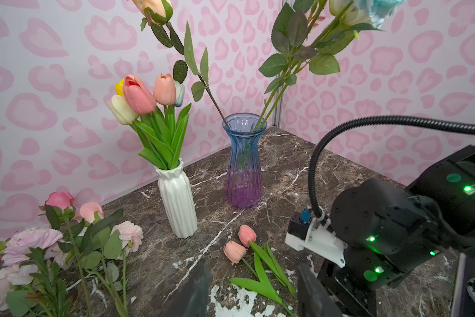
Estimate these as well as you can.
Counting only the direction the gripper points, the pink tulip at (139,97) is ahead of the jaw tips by 19.6 cm.
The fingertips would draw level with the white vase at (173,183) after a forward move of 25.1 cm.
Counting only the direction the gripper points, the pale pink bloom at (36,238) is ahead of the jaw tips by 17.8 cm.
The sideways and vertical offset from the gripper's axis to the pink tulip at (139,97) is 14.6 cm left and 4.9 cm up.
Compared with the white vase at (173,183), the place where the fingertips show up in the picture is lower.
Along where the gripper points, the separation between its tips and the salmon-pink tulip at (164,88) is 24.6 cm.
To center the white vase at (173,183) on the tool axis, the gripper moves 15.0 cm left and 10.6 cm down.
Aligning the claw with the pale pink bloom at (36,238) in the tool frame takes 36.9 cm left and 16.4 cm down.
